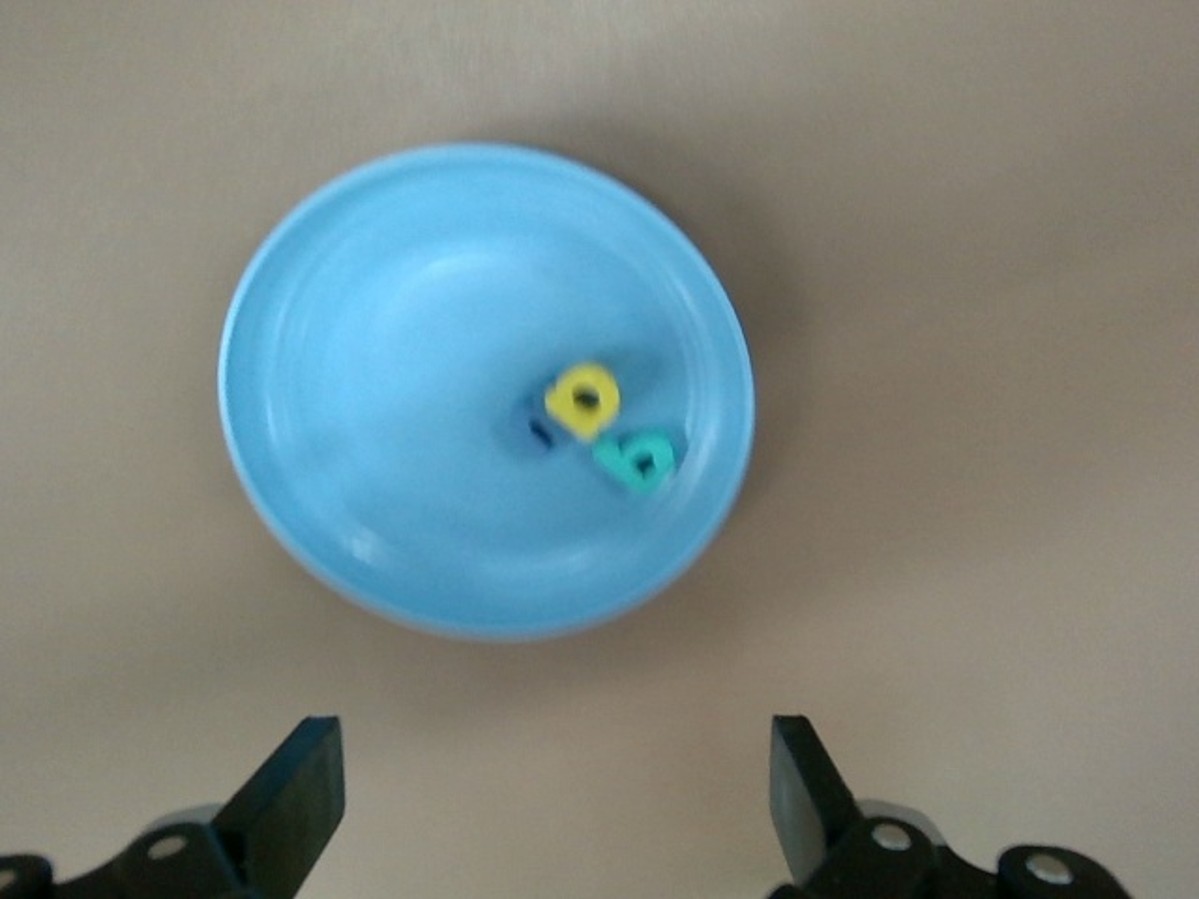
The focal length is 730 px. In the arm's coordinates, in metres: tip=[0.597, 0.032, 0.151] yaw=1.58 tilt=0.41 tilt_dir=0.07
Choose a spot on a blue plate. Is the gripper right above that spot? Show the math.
Blue plate: at (405, 319)
Where the gripper would land: (566, 440)
Gap right in the image ≈ -0.058 m
Gap up in the image ≈ 0.051 m
Image right, in the arm's axes = (cos(yaw), sin(yaw)) = (cos(1.58), sin(1.58)) = (-0.009, 1.000)
Image up, in the arm's axes = (-sin(yaw), cos(yaw)) = (-1.000, -0.009)
Move = gap right * image right + gap up * image up = -0.058 * (-0.009, 1.000) + 0.051 * (-1.000, -0.009) = (-0.050, -0.058) m
New position = tip + move = (0.597, 0.032) + (-0.050, -0.058) = (0.547, -0.026) m
Distance to move = sqrt((-0.050)^2 + (-0.058)^2) = 0.077 m
Lined up (within 0.02 m)? 0.077 >= 0.02, so no
